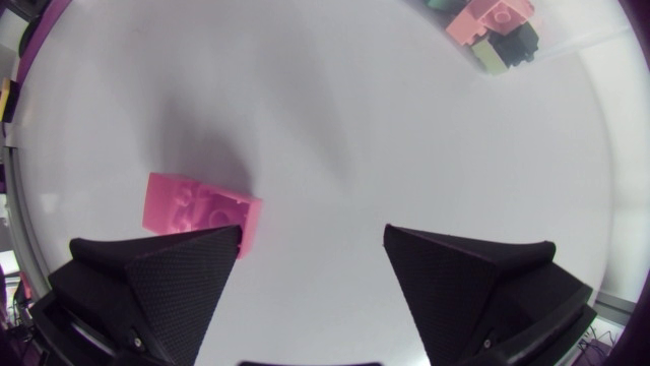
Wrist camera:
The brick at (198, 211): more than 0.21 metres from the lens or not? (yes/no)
No.

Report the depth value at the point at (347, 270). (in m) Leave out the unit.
0.131

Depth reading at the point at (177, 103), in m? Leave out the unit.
0.132

